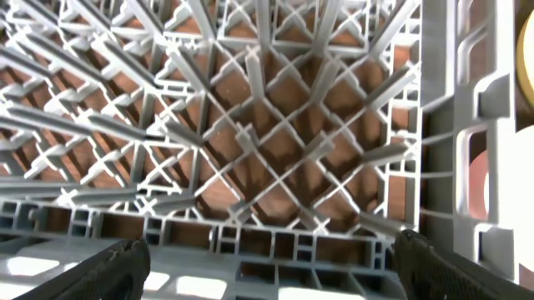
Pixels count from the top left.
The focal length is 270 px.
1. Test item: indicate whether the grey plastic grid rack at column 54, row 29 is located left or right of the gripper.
left
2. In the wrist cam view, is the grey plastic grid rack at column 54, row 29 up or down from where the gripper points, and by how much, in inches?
up 2.5 in
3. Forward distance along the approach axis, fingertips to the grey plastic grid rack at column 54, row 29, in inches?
approx. 9.0 in
